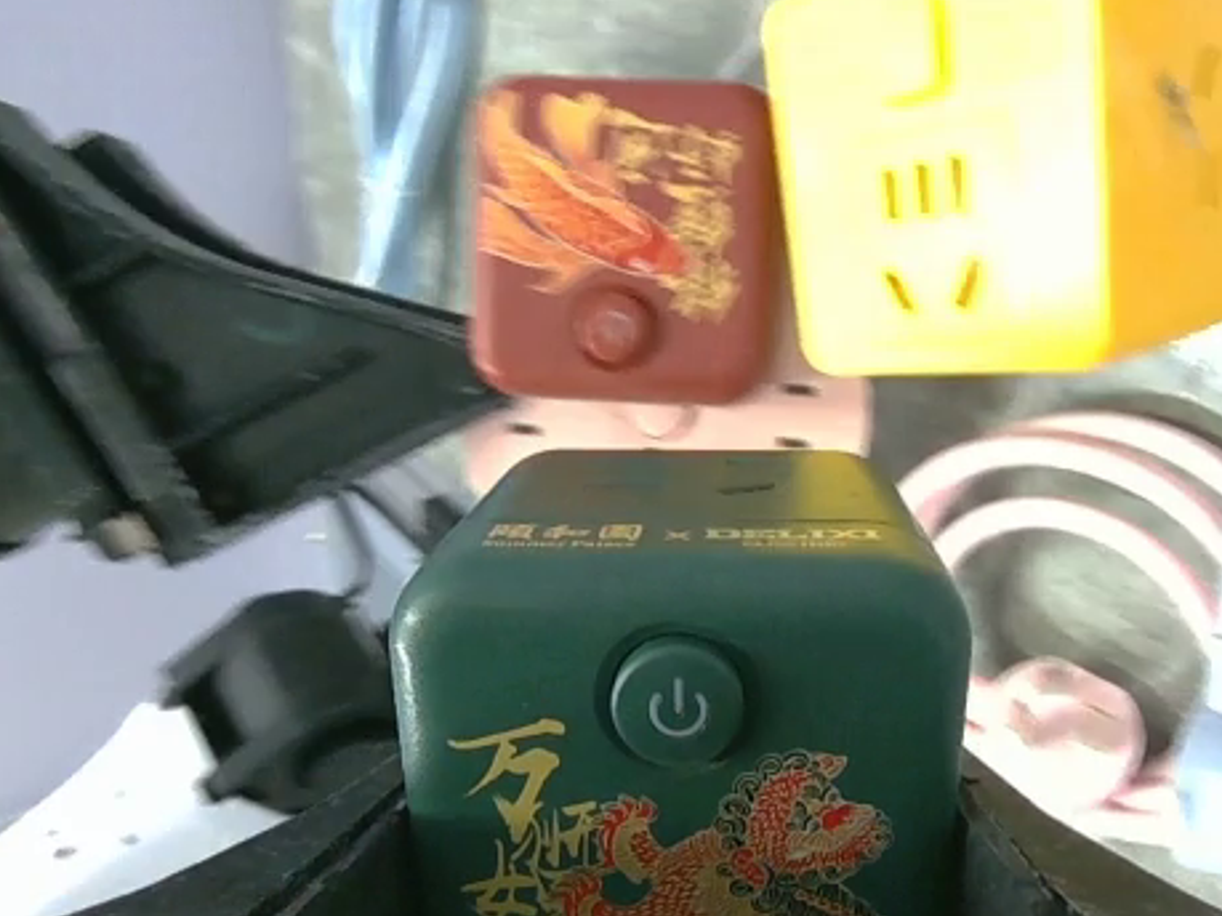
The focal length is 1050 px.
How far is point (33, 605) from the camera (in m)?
0.63
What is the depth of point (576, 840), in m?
0.10
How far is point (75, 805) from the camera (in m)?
0.41
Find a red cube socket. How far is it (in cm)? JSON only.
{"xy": [624, 211], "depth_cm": 19.0}
